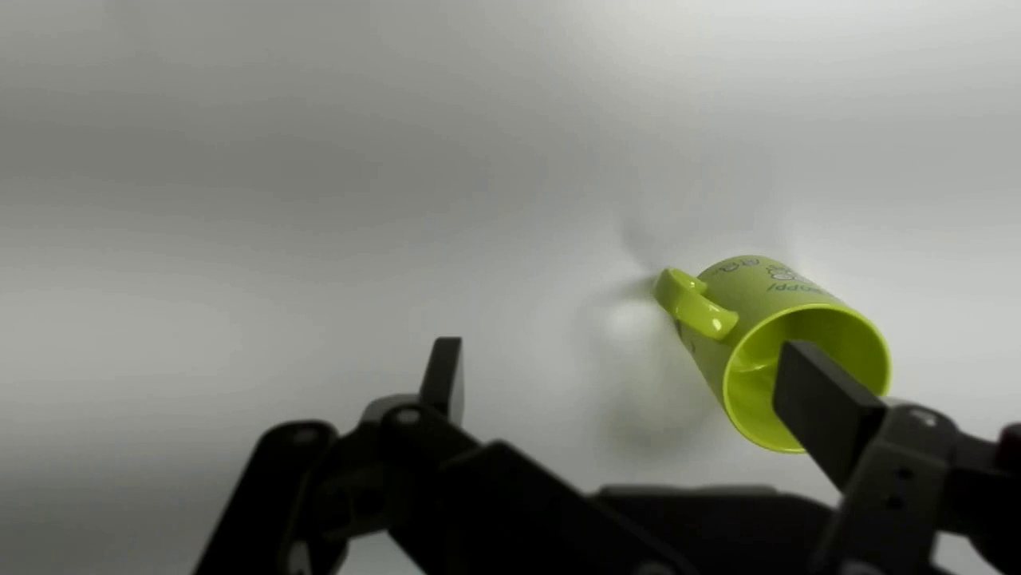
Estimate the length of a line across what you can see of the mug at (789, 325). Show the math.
Real size ≈ 7.9 cm
Edge pixels: (705, 379), (836, 297)
Size in pixels = √((836 - 705)² + (379 - 297)²) = 155 px
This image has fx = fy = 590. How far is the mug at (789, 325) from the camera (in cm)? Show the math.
Distance from the camera = focal length × real size / size in pixels = 590 × 7.9 / 155 = 30.1 cm
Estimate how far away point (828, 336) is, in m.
0.337
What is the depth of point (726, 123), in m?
0.345
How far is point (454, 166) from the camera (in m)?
0.356
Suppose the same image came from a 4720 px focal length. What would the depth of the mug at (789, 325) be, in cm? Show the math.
Distance from the camera = focal length × real size / size in pixels = 4720 × 7.9 / 155 = 240.6 cm
